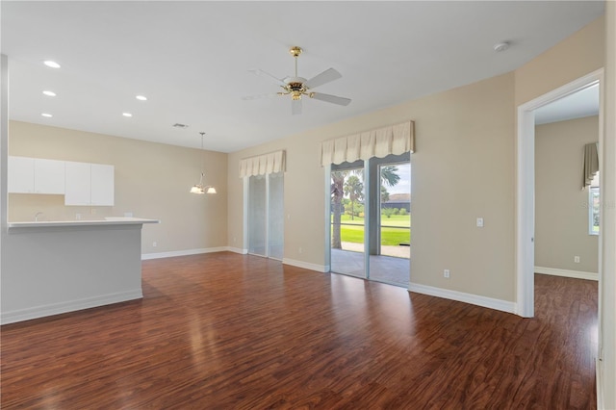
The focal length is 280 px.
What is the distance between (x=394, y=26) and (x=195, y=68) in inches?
90.3

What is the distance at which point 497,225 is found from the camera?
12.1 feet

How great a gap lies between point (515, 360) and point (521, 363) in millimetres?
48

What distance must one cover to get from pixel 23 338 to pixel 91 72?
10.0 feet

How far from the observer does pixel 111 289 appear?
394cm

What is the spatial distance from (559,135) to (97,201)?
9584mm

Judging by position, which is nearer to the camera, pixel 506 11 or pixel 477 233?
pixel 506 11

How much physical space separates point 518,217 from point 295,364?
3.11m

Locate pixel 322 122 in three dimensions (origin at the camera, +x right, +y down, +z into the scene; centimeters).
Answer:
(30, -165, 572)

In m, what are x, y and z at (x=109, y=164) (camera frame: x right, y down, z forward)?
(-4.67, -0.96, 6.69)

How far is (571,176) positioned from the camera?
5352 mm

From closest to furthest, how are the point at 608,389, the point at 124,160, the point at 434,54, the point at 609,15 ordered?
1. the point at 608,389
2. the point at 609,15
3. the point at 434,54
4. the point at 124,160

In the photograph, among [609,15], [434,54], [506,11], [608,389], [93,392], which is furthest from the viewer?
[434,54]

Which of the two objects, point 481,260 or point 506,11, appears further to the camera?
point 481,260

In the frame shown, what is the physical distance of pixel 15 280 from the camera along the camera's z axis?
10.7 feet

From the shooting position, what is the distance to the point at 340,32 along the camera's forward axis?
2.73 metres

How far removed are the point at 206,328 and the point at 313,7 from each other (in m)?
3.31

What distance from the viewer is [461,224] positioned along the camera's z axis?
4.02m

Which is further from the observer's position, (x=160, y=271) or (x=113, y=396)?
(x=160, y=271)

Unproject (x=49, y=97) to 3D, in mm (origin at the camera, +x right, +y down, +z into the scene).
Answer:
(-3989, -1656, 4398)

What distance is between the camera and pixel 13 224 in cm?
320

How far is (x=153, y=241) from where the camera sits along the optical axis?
728 cm

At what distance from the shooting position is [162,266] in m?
6.41
